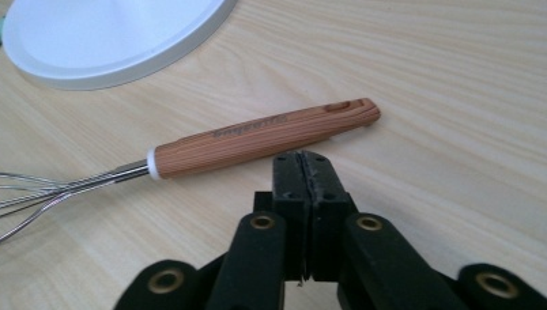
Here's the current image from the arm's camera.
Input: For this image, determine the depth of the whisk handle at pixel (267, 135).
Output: Roughly 0.151 m.
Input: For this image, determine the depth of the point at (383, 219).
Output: Roughly 0.071 m.
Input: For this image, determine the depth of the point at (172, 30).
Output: Roughly 0.214 m.
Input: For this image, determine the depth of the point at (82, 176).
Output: Roughly 0.177 m.
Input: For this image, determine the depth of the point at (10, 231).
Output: Roughly 0.164 m.
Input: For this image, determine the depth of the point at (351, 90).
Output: Roughly 0.179 m.
